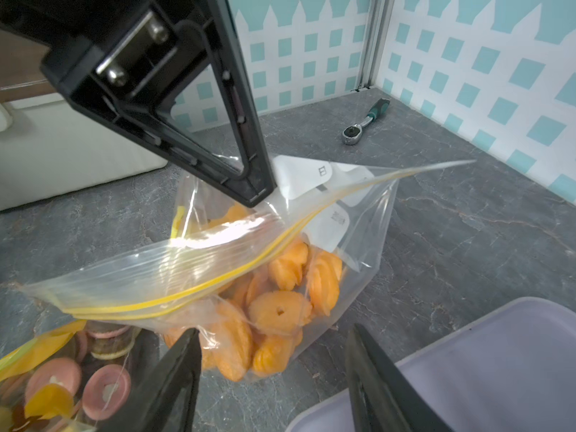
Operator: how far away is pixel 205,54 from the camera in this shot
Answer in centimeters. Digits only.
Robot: 9.3
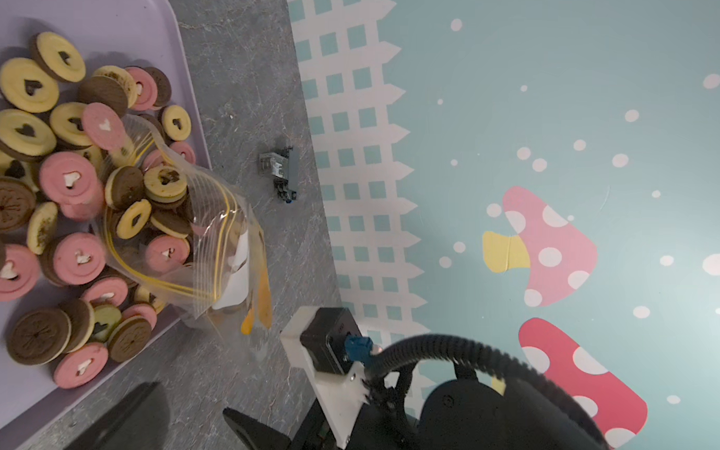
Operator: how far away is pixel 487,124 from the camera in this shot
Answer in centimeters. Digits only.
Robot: 54.3
